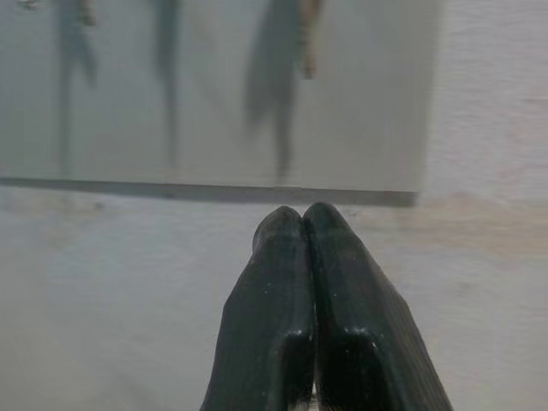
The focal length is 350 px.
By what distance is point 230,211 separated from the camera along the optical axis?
22.2cm

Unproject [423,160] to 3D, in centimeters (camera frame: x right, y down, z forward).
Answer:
(8.1, -2.3, 18.8)

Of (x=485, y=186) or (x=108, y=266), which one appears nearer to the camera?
(x=485, y=186)

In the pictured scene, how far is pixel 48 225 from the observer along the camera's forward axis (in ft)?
0.86

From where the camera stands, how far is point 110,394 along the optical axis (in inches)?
12.22

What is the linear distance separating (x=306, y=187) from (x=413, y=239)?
0.07 m

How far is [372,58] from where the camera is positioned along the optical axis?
0.17m

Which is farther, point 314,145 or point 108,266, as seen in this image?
point 108,266

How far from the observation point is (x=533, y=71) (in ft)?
0.55

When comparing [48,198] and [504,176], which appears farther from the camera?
[48,198]

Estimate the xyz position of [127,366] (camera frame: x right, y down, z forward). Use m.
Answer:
(-0.124, 0.140, 0.295)

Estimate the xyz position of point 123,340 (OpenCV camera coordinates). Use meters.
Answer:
(-0.123, 0.114, 0.285)

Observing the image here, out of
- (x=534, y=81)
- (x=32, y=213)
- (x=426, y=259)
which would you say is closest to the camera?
(x=534, y=81)

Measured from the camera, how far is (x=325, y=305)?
0.06 meters

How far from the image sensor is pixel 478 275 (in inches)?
8.10

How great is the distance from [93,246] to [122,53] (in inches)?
5.54

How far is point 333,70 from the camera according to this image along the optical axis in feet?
0.58

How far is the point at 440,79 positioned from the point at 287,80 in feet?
0.25

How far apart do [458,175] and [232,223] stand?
5.34 inches

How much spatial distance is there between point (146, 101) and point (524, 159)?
0.21m

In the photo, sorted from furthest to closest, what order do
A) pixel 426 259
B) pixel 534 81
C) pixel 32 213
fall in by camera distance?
1. pixel 32 213
2. pixel 426 259
3. pixel 534 81

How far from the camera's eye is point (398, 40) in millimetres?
168

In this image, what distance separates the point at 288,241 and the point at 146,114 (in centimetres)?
16.7
